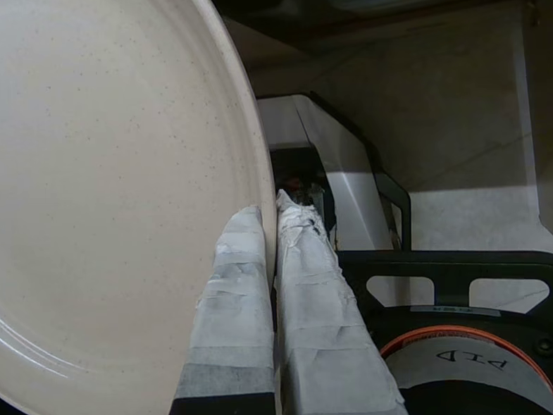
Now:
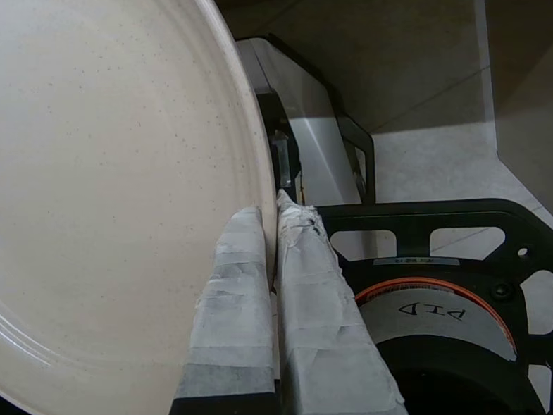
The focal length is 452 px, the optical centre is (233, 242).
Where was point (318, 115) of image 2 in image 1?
[356, 170]
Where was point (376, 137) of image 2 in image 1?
[413, 195]
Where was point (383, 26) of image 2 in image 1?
[423, 89]
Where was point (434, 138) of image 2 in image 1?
[473, 199]
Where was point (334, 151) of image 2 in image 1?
[371, 206]
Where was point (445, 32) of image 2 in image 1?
[486, 97]
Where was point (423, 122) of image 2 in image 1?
[461, 184]
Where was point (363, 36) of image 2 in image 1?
[403, 98]
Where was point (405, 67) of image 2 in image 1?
[444, 129]
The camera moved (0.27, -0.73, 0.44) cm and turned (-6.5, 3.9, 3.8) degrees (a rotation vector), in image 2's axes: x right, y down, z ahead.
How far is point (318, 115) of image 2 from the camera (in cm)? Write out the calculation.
Match in image 1: (356, 170)
Lens distortion: small
Corrected for the turn = (356, 170) rotated by (6.5, -3.9, -3.8) degrees = (319, 111)
Shift in y = 111 - 115 = -4 px, too small to triangulate
Depth by eye ≈ 84.1 cm
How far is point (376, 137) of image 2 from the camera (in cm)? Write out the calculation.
Match in image 1: (413, 195)
Lens distortion: small
Corrected for the turn = (413, 195) rotated by (6.5, -3.9, -3.8) degrees = (376, 133)
Shift in y = 133 - 137 = -4 px, too small to triangulate
Depth by eye ≈ 105.3 cm
